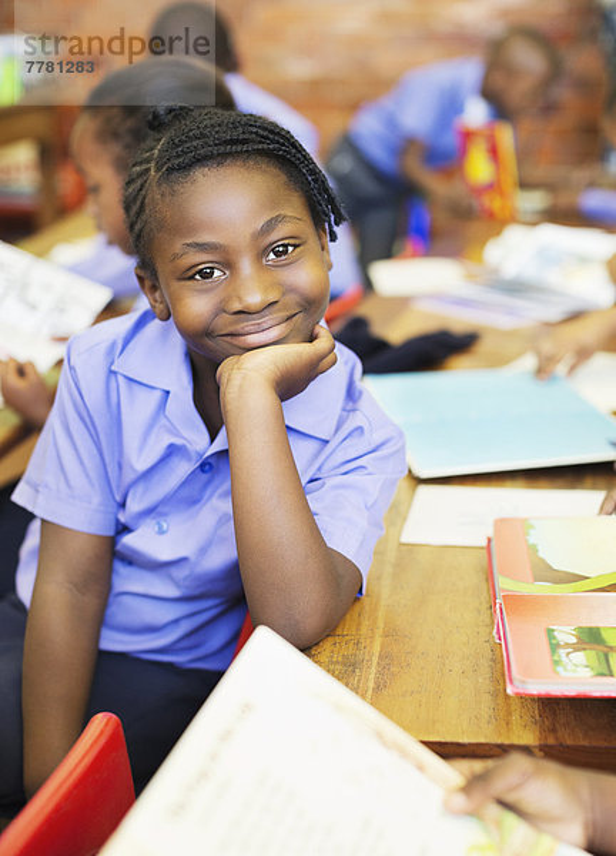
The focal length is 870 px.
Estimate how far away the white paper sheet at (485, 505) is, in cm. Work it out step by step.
Edges: (409, 508), (598, 514)
Real size ≈ 23.6 cm
Size in pixels = √((598 - 409)² + (514 - 508)²) = 189 px
Depth = focal length × real size / size in pixels = 870 × 23.6 / 189 = 108.6 cm
